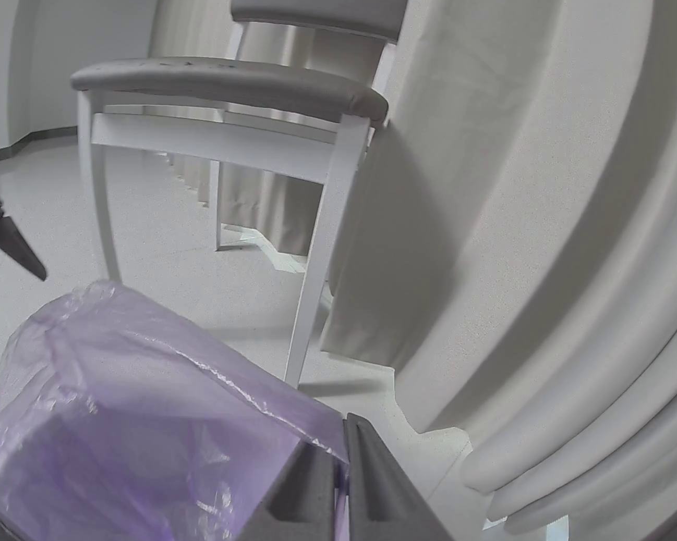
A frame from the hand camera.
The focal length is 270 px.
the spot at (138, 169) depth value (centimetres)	121
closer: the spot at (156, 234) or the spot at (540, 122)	spot at (540, 122)
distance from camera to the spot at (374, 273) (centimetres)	41
